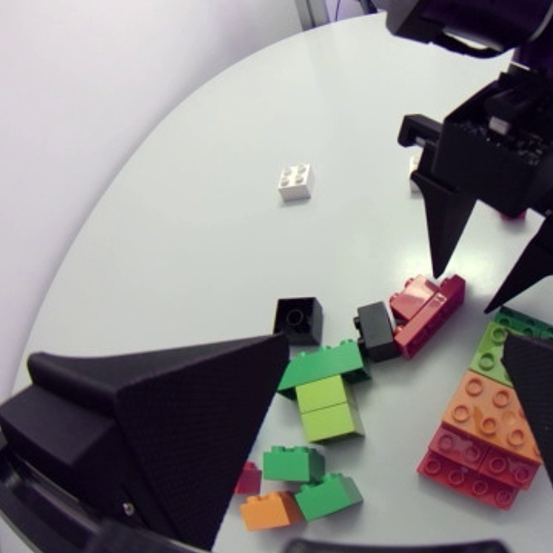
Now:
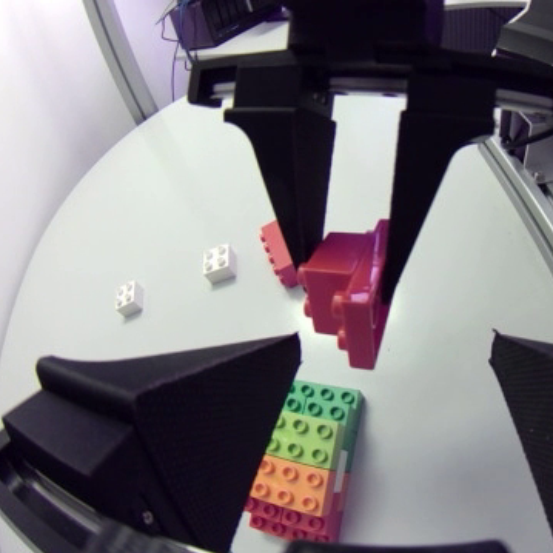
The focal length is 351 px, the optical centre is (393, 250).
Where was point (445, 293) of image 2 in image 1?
out of view
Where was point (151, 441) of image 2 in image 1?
on the gripper
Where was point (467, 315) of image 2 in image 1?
out of view
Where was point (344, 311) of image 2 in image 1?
moved
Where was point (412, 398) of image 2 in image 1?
out of view
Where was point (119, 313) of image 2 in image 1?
[274, 197]
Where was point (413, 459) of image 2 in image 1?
out of view
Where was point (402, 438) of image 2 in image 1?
out of view
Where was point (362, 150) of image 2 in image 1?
out of view
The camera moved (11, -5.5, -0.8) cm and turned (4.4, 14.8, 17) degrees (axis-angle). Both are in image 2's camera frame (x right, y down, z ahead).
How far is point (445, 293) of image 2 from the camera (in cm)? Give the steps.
Same point in image 1: out of view, so can't triangulate
Estimated depth ≈ 30.4 cm
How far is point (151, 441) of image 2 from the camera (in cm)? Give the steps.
Same point in image 1: it moves with the camera, so can't triangulate
Estimated depth ≈ 4.1 cm
